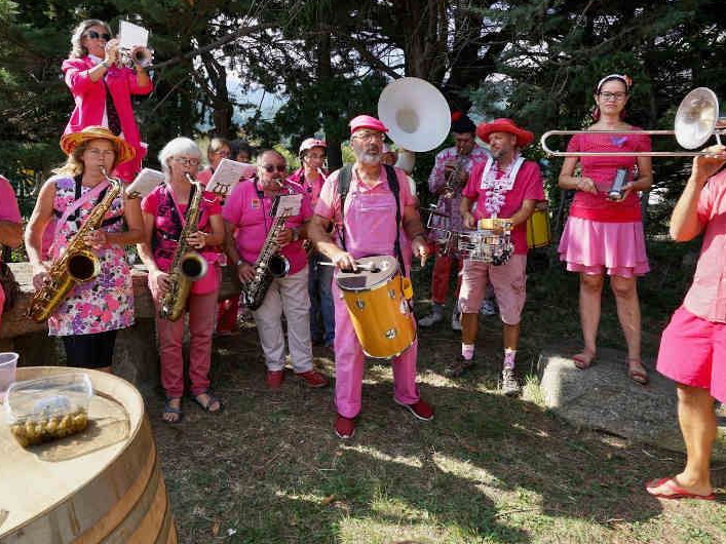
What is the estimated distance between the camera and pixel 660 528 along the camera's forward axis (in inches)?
119

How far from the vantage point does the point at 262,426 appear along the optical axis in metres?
4.11

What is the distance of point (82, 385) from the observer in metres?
1.65

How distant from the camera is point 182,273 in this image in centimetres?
381

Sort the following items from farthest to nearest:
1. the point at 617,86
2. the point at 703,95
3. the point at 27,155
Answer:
the point at 27,155, the point at 617,86, the point at 703,95

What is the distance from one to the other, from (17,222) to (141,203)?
0.73 m

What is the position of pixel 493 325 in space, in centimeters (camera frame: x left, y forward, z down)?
(-162, 648, 67)

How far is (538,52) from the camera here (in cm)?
571

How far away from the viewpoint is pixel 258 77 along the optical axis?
873 centimetres

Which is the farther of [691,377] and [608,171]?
[608,171]

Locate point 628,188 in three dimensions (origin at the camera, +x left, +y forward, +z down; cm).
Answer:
(-198, 390, -62)

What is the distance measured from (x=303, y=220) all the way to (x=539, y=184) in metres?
2.09

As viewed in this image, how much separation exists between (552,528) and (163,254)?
321 cm

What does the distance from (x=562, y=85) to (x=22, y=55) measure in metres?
6.35

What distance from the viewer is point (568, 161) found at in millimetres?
4298

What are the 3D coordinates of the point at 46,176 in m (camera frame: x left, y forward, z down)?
(4.56, 7.45, -1.38)

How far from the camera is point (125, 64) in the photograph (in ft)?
13.6

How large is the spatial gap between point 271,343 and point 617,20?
5.35 m

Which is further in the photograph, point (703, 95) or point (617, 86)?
point (617, 86)

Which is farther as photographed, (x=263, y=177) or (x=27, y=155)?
(x=27, y=155)

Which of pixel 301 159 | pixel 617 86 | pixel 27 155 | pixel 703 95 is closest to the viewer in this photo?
pixel 703 95

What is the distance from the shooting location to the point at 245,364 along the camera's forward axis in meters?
5.30

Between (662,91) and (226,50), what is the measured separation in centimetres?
644
